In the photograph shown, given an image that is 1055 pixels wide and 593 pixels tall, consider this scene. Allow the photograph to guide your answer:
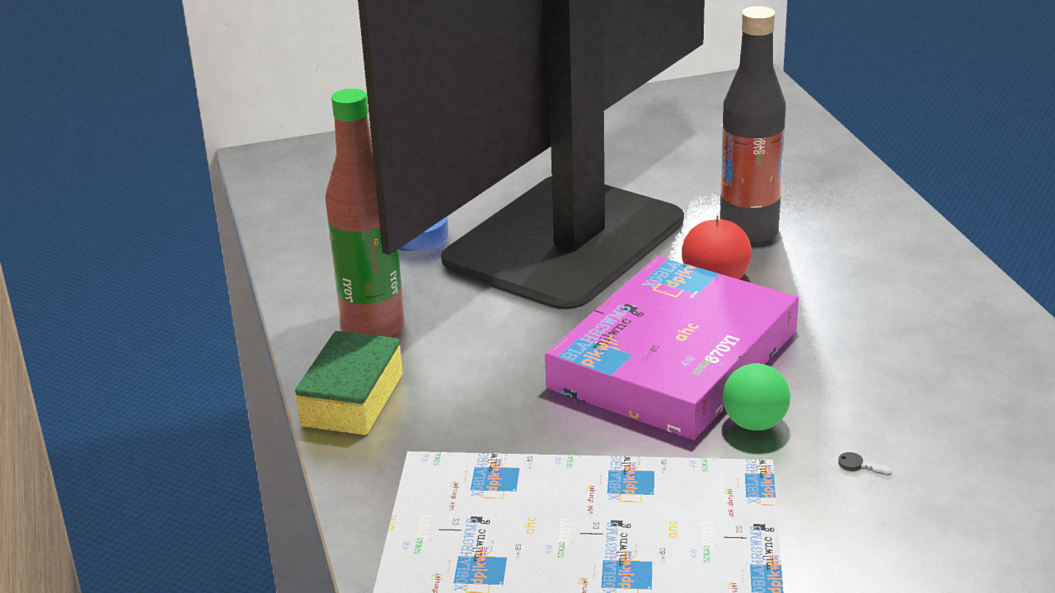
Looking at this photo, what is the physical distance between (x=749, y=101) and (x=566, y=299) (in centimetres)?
25.7

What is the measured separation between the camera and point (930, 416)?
129.8 centimetres

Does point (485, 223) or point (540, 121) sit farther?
point (485, 223)

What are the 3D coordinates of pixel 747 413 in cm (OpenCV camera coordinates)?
(17.8, 9.5, 126.0)

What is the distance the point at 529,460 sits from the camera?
1265mm

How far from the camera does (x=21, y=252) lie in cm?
310.5

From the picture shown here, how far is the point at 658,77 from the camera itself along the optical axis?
1895 mm

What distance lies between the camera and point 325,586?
2148 millimetres

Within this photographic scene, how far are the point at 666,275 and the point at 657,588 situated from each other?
1.255 ft

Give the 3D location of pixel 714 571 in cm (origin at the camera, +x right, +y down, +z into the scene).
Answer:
(13.7, 20.2, 114.4)

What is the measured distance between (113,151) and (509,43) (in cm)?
228.7

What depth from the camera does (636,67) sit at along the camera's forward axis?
1.584 m

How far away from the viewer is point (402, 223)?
4.355ft

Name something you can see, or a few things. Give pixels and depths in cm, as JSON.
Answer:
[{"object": "ball", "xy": [757, 397], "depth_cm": 125.6}, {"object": "bottle", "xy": [753, 133], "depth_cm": 149.2}]

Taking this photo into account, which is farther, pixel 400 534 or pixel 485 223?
pixel 485 223

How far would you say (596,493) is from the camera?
122.6 cm

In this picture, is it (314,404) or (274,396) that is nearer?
(314,404)

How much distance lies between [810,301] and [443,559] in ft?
1.567
